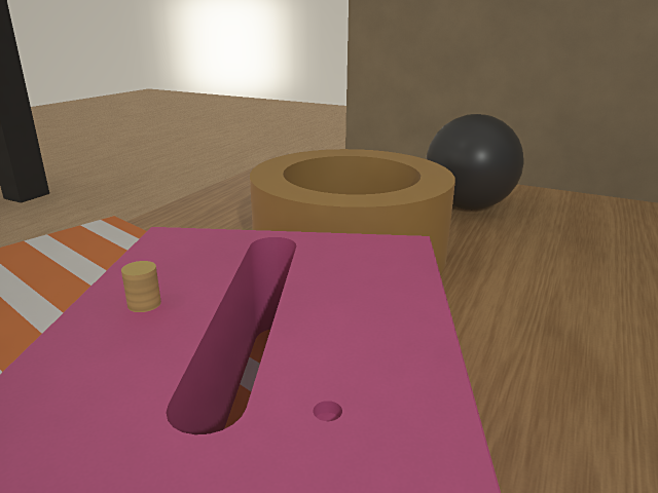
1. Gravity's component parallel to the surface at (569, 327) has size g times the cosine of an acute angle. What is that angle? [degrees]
Roughly 90°.
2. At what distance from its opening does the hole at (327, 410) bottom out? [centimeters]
Roughly 0.4 cm.
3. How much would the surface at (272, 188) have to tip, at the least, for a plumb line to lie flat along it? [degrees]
Roughly 89°.
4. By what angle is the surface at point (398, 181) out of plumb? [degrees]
Roughly 0°.
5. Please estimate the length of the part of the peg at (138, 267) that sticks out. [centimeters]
Roughly 1.3 cm.
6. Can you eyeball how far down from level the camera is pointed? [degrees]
Roughly 24°.
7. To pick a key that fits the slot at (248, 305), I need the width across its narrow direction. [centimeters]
Roughly 1.8 cm.
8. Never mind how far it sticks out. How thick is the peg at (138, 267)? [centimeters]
Roughly 1.0 cm.
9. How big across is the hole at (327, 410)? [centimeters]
Roughly 0.7 cm.
